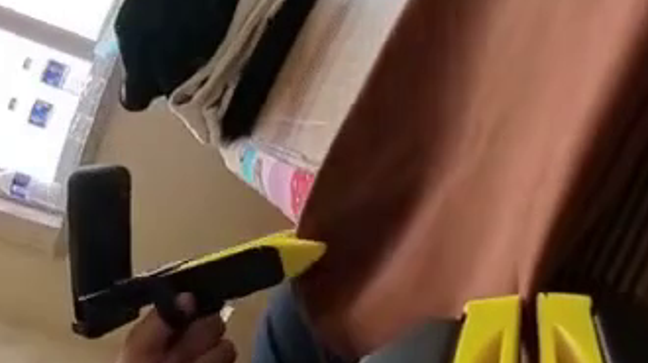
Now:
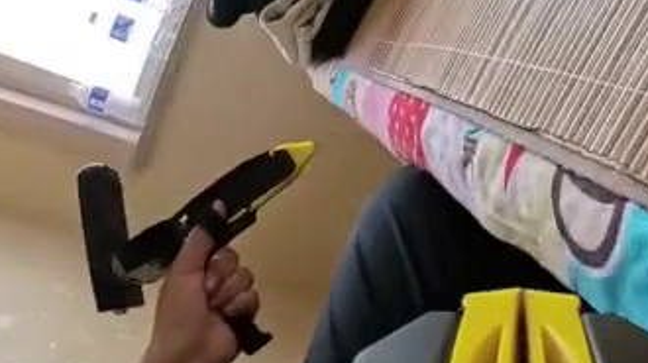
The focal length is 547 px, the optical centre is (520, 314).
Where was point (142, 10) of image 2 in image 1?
[59, 95]
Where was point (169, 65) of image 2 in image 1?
[87, 149]
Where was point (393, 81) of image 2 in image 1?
[293, 158]
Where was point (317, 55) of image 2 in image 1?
[226, 135]
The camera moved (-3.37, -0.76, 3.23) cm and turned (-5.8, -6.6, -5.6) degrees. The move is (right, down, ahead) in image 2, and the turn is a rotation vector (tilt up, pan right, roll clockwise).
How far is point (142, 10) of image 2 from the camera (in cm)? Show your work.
Match in image 1: (59, 95)
Lens distortion: too large to triangulate
Estimated depth: about 127.0 cm
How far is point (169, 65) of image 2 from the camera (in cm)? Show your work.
Match in image 1: (87, 149)
Lens distortion: too large to triangulate
Estimated depth: about 133.4 cm
